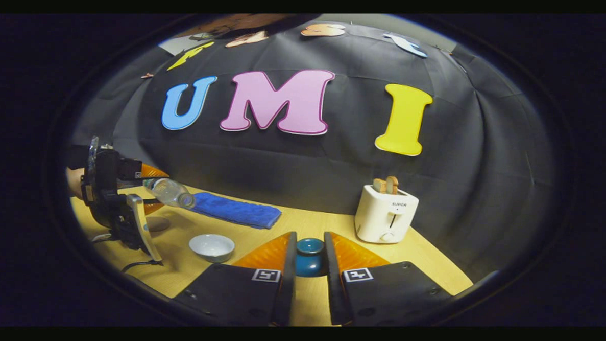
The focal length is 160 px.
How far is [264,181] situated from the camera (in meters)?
0.535

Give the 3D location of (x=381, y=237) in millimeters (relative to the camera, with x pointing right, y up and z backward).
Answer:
(189, -181, -302)

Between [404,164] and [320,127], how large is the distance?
315 mm

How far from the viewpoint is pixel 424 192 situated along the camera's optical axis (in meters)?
0.438

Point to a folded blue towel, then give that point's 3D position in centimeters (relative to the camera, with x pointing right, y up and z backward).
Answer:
[237, 211], at (-20.1, -13.6, -42.1)

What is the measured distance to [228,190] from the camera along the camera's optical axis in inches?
22.44

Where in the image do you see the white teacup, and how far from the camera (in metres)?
[211,246], 0.222 metres

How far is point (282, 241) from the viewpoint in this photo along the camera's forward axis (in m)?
0.118

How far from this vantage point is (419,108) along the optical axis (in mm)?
362

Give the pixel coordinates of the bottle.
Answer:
(171,192)

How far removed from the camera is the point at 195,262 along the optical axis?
0.167 m

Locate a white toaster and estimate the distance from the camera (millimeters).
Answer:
(386, 213), 293 millimeters

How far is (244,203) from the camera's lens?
498 mm

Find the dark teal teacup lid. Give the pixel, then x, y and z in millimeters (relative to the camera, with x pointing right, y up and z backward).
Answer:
[310, 257], at (5, -80, -108)

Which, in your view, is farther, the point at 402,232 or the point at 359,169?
the point at 359,169

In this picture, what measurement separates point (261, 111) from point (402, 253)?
0.629 meters

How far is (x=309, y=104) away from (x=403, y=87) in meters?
0.351

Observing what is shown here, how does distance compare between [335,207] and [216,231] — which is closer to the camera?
[216,231]

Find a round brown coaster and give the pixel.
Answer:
[158,223]

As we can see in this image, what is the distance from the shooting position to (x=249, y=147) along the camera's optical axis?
51.0 cm

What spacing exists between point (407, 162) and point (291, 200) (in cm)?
44.1

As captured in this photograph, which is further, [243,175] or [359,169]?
[243,175]

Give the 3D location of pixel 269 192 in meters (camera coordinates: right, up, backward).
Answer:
(-0.122, -0.090, -0.545)
